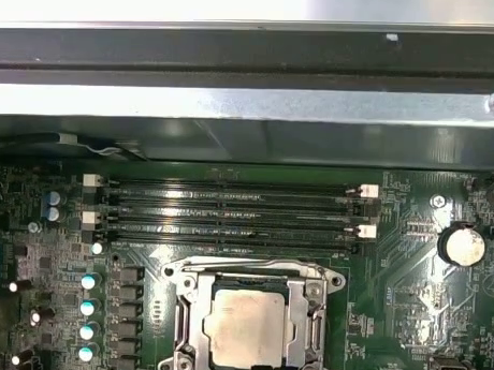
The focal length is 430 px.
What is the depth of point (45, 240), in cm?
24.9
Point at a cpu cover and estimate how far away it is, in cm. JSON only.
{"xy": [189, 325], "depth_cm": 23.8}
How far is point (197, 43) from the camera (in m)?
0.088
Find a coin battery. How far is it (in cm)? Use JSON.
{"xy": [463, 247], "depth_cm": 22.4}
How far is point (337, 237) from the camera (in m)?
0.232
